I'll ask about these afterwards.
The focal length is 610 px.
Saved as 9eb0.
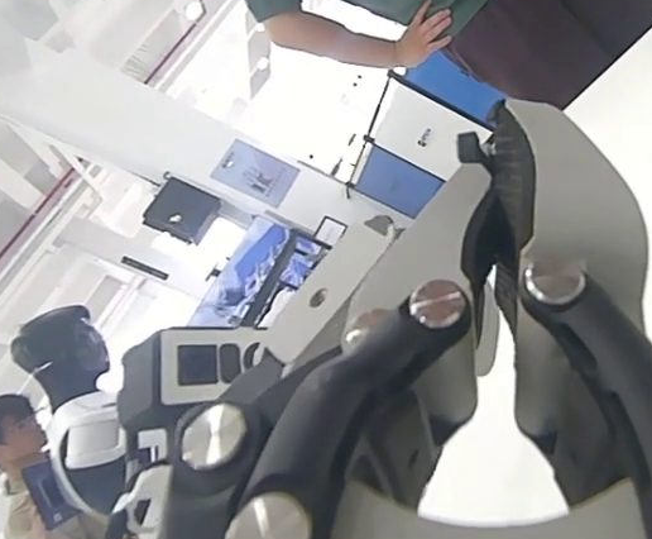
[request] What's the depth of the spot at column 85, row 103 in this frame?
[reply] 3.73 meters.
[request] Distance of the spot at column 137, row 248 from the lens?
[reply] 4.78 meters.
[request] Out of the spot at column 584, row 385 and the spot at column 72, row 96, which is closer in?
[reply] The spot at column 584, row 385.
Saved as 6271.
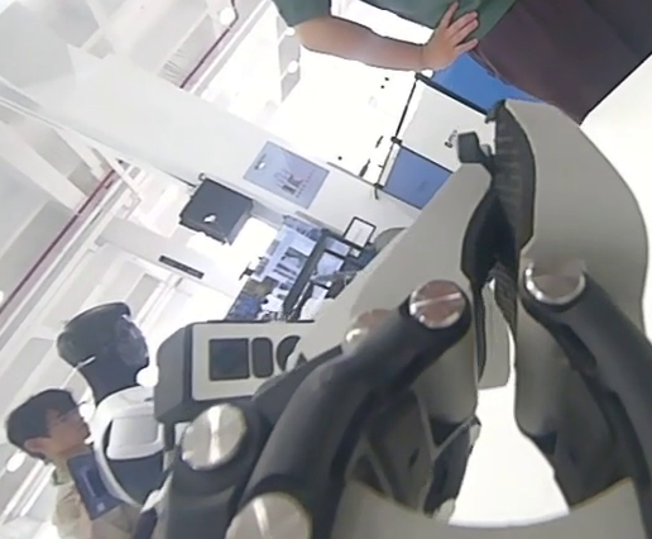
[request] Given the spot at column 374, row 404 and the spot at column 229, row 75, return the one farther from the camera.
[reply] The spot at column 229, row 75.
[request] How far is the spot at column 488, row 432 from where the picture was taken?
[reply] 0.56 meters.
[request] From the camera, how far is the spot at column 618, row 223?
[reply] 0.09 meters.
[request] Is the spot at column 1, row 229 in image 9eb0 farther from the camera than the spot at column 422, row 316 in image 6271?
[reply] Yes.
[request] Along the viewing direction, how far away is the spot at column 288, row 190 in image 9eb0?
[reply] 3.82 meters.
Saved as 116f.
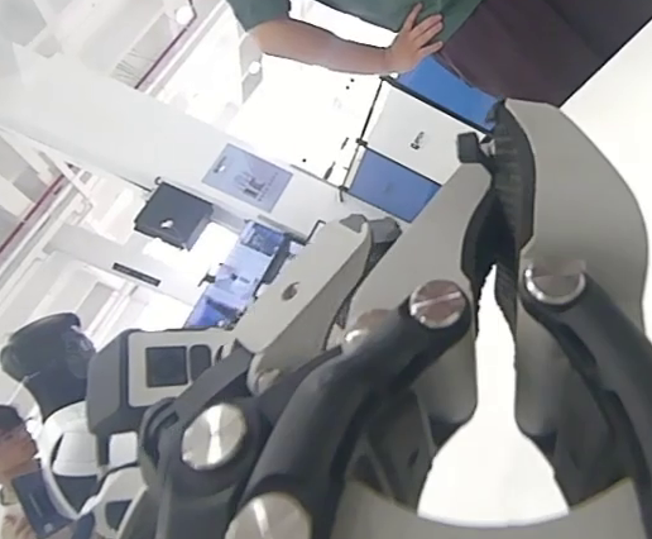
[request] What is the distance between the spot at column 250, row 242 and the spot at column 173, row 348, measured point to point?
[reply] 3.58 meters.
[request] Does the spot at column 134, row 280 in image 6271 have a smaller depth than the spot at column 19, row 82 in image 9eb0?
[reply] No.
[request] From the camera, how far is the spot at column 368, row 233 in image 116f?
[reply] 0.18 meters.
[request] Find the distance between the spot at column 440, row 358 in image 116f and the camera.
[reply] 0.08 meters.
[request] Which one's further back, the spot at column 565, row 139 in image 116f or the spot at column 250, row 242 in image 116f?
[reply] The spot at column 250, row 242 in image 116f.
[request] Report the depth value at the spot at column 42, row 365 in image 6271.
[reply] 5.46 meters.
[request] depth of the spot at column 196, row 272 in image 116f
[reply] 4.43 meters.
